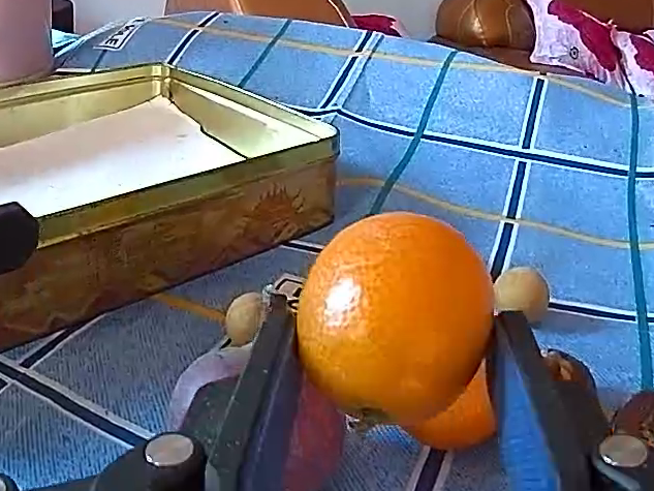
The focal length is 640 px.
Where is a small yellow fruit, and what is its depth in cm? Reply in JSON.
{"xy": [523, 290], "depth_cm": 27.7}
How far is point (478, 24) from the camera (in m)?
2.624
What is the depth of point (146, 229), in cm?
25.6
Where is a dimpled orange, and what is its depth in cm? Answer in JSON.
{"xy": [396, 295], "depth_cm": 10.4}
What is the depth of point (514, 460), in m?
0.089
